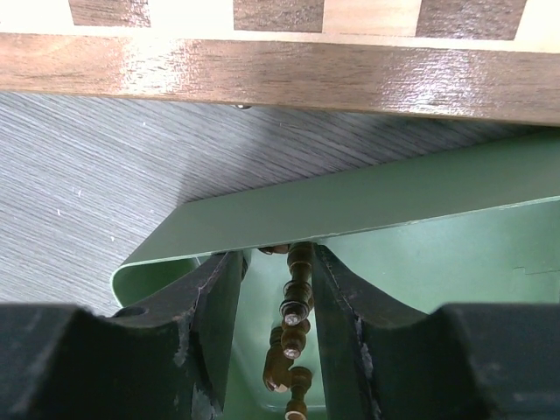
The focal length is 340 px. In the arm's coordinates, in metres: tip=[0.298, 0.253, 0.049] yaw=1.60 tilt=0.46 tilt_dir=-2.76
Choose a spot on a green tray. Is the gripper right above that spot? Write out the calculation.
Green tray: pixel (459, 225)
Where the gripper would land: (286, 217)
Error right in the image ≈ 0.085 m
Error up in the image ≈ 0.003 m
Image right, in the arm's axes = (cos(yaw), sin(yaw)) = (cos(1.60), sin(1.60)) = (-0.029, 1.000)
Image up, in the arm's axes = (-sin(yaw), cos(yaw)) = (-1.000, -0.029)
Move = error right * image right + error up * image up = 0.085 * (-0.029, 1.000) + 0.003 * (-1.000, -0.029) = (-0.005, 0.085) m
Target = tip + move = (0.298, 0.253) + (-0.005, 0.085) = (0.293, 0.338) m
Distance to move = sqrt((-0.005)^2 + 0.085^2) = 0.085 m
Lined up (within 0.02 m)? 0.085 >= 0.02, so no
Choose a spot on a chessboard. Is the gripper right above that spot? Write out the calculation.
Chessboard: pixel (469, 59)
Where the gripper would land: (286, 217)
Error right in the image ≈ 0.064 m
Error up in the image ≈ 0.078 m
Image right, in the arm's axes = (cos(yaw), sin(yaw)) = (cos(1.60), sin(1.60)) = (-0.029, 1.000)
Image up, in the arm's axes = (-sin(yaw), cos(yaw)) = (-1.000, -0.029)
Move = error right * image right + error up * image up = 0.064 * (-0.029, 1.000) + 0.078 * (-1.000, -0.029) = (-0.080, 0.062) m
Target = tip + move = (0.298, 0.253) + (-0.080, 0.062) = (0.218, 0.315) m
Distance to move = sqrt((-0.080)^2 + 0.062^2) = 0.101 m
Lined up (within 0.02 m)? 0.101 >= 0.02, so no
